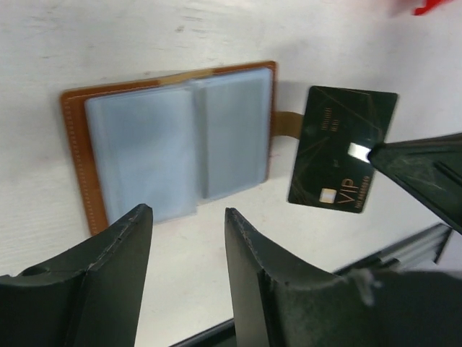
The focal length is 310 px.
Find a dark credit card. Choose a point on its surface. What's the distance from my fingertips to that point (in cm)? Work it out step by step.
Where the fingertips would meet: at (186, 213), depth: about 14.9 cm
Dark credit card: at (349, 113), depth: about 19.5 cm
Ahead = object depth - fingertip depth = 19.5 - 14.9 = 4.6 cm
Right of the fingertips: about 10.0 cm
Down from the fingertips: about -5.7 cm
Distance = sqrt(ahead^2 + right^2 + down^2) = sqrt(4.6^2 + 10.0^2 + (-5.7)^2) = 12.4 cm
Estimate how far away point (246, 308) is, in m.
0.084
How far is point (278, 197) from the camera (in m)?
0.308
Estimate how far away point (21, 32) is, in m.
0.150
